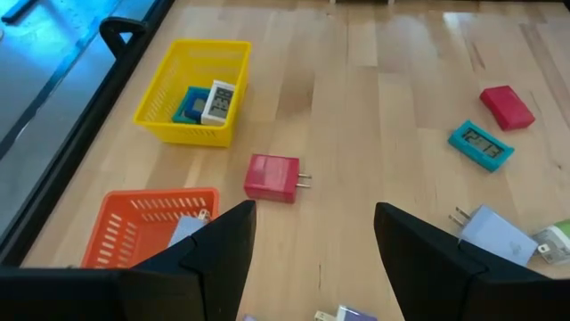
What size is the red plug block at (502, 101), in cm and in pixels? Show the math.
Physical size ≈ 6.5 cm
Endpoints: (492, 87), (521, 128)
Apparent size = √((521 - 492)² + (128 - 87)²) = 50 px
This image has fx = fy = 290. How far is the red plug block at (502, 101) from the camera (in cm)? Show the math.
Distance from the camera = focal length · physical size / apparent size = 290 · 6.5 / 50 = 37.7 cm
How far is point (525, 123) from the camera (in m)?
0.357
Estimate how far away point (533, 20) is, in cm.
48.2
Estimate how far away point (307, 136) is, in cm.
37.5
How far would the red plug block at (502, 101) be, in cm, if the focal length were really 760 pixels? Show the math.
Distance from the camera = focal length · physical size / apparent size = 760 · 6.5 / 50 = 98.8 cm
